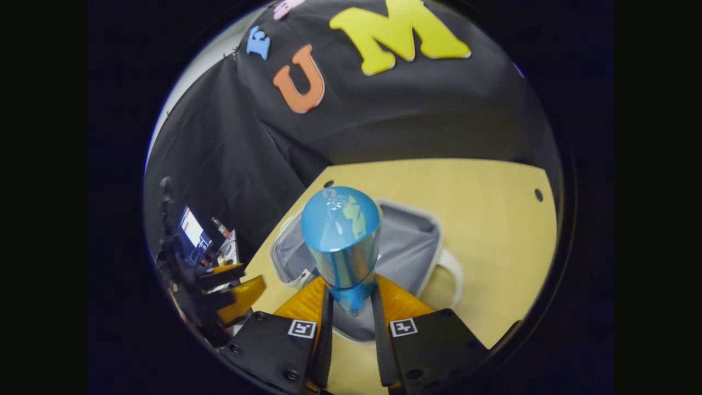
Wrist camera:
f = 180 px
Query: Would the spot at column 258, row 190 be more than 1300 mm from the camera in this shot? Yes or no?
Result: No.
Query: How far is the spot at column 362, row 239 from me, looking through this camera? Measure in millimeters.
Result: By my estimate, the spot at column 362, row 239 is 65 mm from the camera.
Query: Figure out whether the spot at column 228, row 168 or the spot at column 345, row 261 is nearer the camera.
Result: Of the spot at column 345, row 261 and the spot at column 228, row 168, the one in front from the camera's view is the spot at column 345, row 261.
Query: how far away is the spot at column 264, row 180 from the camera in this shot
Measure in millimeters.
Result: Measured from the camera, the spot at column 264, row 180 is 858 mm away.
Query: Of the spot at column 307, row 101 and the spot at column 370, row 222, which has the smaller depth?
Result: Comparing how far the spot at column 307, row 101 and the spot at column 370, row 222 are from the camera, the nearer is the spot at column 370, row 222.
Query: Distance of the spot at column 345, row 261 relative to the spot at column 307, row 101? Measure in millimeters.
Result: The distance from the spot at column 307, row 101 to the spot at column 345, row 261 is 699 mm.
